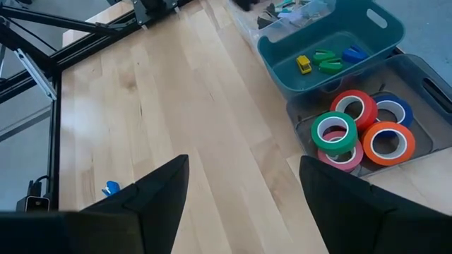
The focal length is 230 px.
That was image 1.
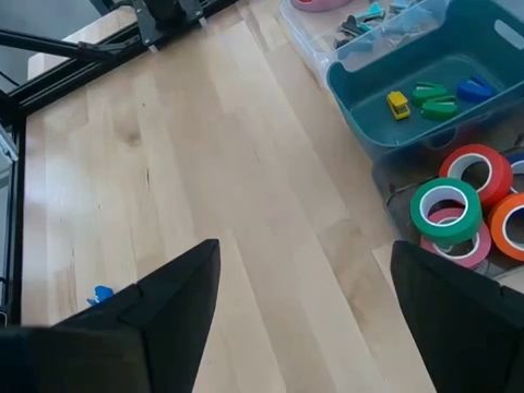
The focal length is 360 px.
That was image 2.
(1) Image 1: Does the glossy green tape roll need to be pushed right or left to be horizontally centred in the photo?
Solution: Left.
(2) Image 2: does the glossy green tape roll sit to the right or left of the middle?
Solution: Right.
